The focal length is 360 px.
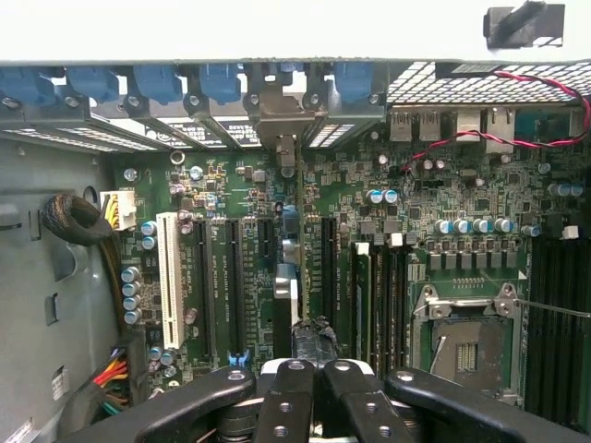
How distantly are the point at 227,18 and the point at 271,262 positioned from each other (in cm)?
17.3

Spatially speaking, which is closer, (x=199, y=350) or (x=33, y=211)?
(x=33, y=211)

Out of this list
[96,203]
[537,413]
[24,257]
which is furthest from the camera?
[537,413]

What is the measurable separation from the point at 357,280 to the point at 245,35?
17.8cm

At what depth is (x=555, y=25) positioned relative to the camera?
3.35 inches

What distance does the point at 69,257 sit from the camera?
0.192m

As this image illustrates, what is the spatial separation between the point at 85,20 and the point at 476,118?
0.198m

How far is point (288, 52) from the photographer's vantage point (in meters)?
0.083

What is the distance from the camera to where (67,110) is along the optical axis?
0.121m

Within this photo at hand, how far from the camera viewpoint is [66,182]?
0.627 ft

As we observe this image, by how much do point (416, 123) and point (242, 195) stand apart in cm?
11.7

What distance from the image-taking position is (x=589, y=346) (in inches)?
9.92

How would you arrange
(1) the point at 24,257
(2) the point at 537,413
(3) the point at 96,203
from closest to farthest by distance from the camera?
(1) the point at 24,257, (3) the point at 96,203, (2) the point at 537,413

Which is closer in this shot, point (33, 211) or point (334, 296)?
point (33, 211)

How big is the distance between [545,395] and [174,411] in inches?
10.88

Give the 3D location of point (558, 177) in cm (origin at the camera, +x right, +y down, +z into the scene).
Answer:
(17.7, -3.2, 24.1)

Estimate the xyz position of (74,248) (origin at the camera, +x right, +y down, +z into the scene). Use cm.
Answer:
(-11.5, 1.2, 18.8)

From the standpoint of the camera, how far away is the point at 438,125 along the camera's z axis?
219 millimetres

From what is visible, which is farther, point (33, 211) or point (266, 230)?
point (266, 230)

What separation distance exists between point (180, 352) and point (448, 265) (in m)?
0.187

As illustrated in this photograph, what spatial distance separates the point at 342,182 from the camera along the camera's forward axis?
236mm

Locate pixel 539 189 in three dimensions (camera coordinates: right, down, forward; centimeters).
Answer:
(16.4, -2.4, 24.1)

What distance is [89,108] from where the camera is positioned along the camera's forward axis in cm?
12.3
